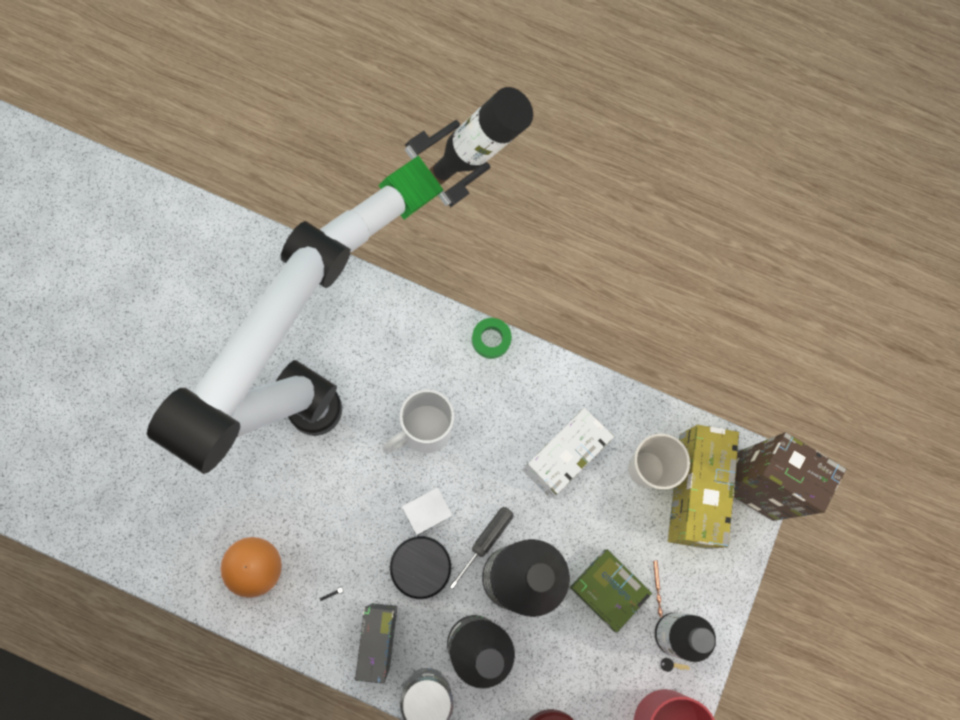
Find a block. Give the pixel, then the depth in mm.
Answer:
(427, 511), 1250 mm

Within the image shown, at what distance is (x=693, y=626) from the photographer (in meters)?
1.159

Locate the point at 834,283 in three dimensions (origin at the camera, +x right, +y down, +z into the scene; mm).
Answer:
(855, -185, 2168)

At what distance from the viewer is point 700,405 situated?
2076mm

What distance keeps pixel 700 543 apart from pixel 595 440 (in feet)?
0.649

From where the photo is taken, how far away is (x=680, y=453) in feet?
4.089

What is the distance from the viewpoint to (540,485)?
1.279m

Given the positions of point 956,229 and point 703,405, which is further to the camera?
point 956,229

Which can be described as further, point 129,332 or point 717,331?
point 717,331

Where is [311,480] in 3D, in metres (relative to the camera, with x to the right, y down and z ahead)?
(-0.240, 0.172, 1.282)

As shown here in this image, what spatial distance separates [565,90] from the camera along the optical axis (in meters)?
2.246

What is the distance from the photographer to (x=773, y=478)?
45.05 inches

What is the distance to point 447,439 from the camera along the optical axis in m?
1.269

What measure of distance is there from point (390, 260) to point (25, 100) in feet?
3.151

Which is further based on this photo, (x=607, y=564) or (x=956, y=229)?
(x=956, y=229)

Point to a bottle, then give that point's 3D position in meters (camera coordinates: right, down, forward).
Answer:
[485,133], at (0.007, -0.295, 1.171)

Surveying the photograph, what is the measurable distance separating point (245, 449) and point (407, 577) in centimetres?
29.7

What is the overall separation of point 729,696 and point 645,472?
0.883 m

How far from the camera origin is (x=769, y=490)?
46.71 inches
